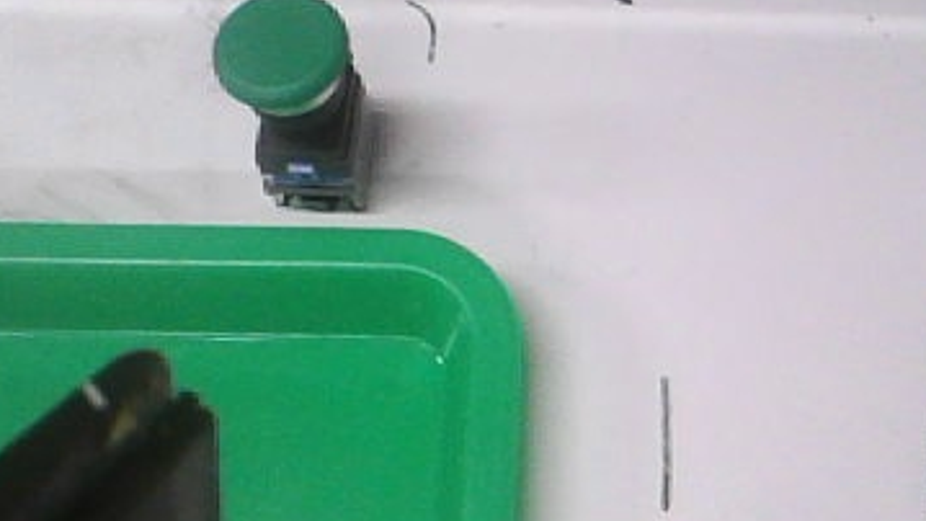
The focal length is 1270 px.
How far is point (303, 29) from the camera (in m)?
0.355
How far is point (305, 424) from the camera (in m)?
0.371
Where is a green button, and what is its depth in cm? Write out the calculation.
Position in the image: (282, 45)
Edge pixels: (215, 54), (349, 54)
Apparent span = 349 - 215 = 134 px
Physical span: about 3.7 cm
Depth = focal length * physical span / apparent span = 1270 * 3.7 / 134 = 35.1 cm
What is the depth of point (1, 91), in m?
0.435
